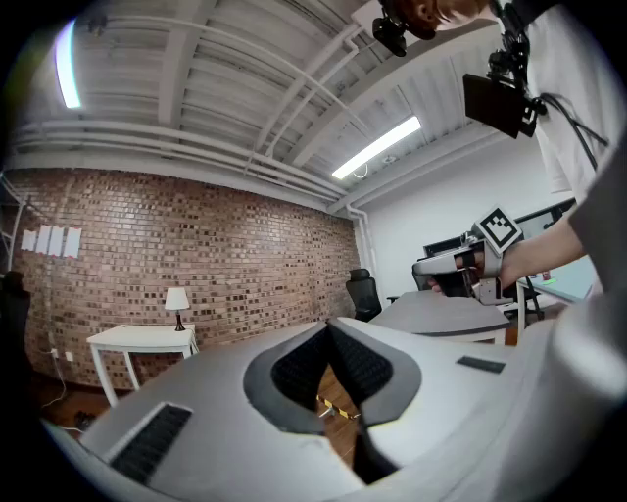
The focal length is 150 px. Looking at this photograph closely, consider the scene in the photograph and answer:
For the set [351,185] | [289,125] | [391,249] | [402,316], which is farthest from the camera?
[351,185]

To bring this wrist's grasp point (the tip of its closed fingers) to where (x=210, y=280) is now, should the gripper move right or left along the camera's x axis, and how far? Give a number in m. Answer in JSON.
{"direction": "left", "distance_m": 1.130}

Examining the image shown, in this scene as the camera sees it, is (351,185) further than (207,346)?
Yes

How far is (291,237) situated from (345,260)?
3.945 feet

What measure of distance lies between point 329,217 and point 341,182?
73.7cm

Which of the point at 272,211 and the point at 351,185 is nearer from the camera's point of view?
the point at 272,211

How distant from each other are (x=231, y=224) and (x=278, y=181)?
865 millimetres

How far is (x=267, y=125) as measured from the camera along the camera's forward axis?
1188 millimetres

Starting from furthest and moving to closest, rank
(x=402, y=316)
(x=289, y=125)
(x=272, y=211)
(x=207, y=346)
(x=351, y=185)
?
1. (x=351, y=185)
2. (x=272, y=211)
3. (x=289, y=125)
4. (x=207, y=346)
5. (x=402, y=316)

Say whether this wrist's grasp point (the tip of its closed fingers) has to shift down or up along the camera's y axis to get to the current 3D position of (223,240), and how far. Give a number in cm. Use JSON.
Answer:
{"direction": "up", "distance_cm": 13.5}

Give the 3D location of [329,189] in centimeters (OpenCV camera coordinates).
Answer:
(16.1, -100.7, 243.7)

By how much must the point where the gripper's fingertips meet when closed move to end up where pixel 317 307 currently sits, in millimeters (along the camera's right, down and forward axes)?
(-43, 833, 1993)

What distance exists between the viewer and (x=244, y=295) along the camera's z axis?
1483 mm

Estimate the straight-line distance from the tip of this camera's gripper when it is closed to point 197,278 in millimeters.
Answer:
1657

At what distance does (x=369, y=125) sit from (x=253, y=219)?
1.948 m

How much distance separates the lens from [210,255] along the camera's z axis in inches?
52.57

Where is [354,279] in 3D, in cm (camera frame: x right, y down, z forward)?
(48.0, 45.3, 203.1)

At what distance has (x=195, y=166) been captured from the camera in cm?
133.8

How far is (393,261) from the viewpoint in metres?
2.475

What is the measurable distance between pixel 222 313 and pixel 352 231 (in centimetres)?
277.1

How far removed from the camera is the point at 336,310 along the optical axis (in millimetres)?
2329

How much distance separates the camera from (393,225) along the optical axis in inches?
99.01

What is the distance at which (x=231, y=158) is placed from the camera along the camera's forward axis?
1337 millimetres

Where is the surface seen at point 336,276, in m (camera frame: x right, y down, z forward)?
(0.283, 0.506, 2.525)

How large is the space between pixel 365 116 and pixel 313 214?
166.6cm

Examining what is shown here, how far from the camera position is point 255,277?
5.302ft

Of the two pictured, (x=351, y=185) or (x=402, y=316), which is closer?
(x=402, y=316)
